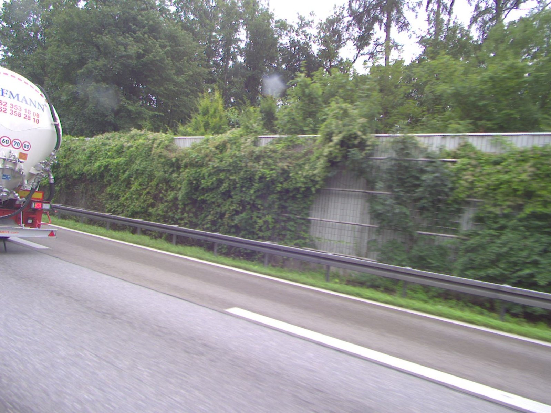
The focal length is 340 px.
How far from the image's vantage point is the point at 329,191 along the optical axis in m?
11.6

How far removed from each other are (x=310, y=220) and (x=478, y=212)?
16.0 ft

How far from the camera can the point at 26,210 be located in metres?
7.33

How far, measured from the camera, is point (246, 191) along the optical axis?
12.4 metres

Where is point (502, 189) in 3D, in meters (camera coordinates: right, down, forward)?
(5.75, -0.41, 8.79)

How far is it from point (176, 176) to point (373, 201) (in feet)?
26.3

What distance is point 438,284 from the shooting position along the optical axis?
7.69 meters

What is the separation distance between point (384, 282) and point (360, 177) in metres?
3.10

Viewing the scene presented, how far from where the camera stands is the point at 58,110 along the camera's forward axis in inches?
268

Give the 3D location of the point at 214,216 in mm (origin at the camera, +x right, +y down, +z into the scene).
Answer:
(-2377, 369, 13134)

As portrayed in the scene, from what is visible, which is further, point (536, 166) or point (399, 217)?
point (399, 217)

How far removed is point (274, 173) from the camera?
11.6m

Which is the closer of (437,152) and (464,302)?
(464,302)

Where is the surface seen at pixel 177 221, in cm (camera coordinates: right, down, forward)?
(-428, 64, 1465)

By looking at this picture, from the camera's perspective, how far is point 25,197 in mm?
6275

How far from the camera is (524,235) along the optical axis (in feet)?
27.7

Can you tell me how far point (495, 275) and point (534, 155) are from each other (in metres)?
2.93

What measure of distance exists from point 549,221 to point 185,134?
1410 cm

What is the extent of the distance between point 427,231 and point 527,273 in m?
2.46

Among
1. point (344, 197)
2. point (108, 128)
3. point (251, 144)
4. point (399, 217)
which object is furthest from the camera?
point (108, 128)

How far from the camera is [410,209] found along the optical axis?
394 inches

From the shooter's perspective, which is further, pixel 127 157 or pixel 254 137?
pixel 127 157

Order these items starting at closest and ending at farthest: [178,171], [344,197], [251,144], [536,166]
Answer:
[536,166]
[344,197]
[251,144]
[178,171]
